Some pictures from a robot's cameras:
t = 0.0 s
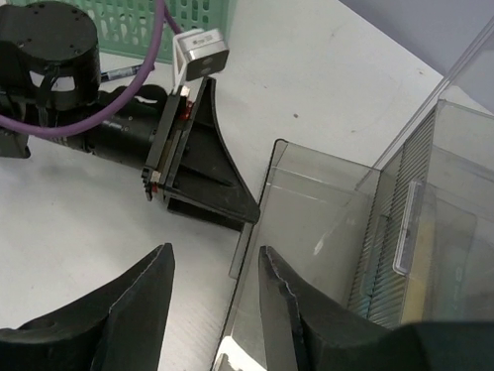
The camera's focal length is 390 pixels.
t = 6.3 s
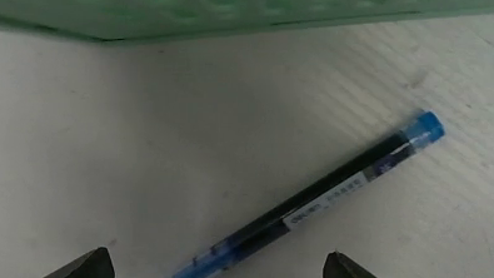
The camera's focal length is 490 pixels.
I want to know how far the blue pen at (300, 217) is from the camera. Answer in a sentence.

The distance between the lens and the blue pen at (300, 217) is 0.162 m.

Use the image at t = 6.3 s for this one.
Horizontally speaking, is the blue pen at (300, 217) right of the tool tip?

Yes.

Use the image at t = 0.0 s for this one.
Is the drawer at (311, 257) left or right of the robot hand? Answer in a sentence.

Aligning the TCP with the drawer at (311, 257) requires a shift to the right.

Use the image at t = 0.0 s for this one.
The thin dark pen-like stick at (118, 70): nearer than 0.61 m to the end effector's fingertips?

Yes.

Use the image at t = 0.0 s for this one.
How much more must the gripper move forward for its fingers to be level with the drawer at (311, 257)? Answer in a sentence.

The approach depth from the fingertips to the drawer at (311, 257) is about 0.136 m.

